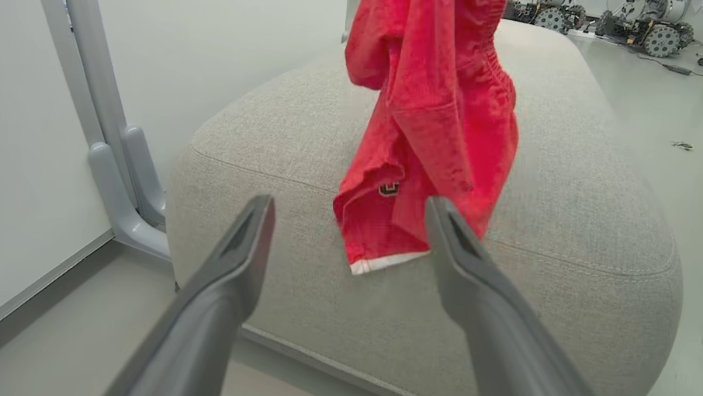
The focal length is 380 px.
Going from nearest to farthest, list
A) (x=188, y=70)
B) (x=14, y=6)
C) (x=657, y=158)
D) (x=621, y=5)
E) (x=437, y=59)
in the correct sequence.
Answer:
(x=437, y=59) < (x=14, y=6) < (x=188, y=70) < (x=657, y=158) < (x=621, y=5)

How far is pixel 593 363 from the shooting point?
328 millimetres

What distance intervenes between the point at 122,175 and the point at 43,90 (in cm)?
19.0

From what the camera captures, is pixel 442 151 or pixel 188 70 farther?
pixel 188 70

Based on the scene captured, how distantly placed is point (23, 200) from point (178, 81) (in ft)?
1.101

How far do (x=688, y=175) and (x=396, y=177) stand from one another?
1.336 metres

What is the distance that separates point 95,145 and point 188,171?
27.6 cm

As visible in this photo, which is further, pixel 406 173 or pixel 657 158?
pixel 657 158

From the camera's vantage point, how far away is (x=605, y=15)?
285.9 centimetres

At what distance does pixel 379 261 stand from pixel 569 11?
129.28 inches

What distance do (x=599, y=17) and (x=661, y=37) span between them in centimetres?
61.8

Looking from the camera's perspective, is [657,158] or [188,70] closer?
[188,70]

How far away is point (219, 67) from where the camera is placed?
31.70 inches

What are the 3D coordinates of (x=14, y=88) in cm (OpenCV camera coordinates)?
(-42.9, -14.0, 44.9)

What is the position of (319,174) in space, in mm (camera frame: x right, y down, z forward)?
(-32, -24, 380)

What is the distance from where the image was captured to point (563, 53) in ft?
2.643

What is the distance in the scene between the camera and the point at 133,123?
64.2 cm

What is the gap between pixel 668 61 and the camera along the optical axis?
8.027 ft

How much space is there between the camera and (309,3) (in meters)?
1.090

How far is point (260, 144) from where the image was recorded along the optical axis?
409mm

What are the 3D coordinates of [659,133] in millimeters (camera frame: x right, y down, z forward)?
(1157, -241, 1410)

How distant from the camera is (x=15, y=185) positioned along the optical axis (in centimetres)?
48.2

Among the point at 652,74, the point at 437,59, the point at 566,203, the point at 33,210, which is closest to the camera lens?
the point at 437,59
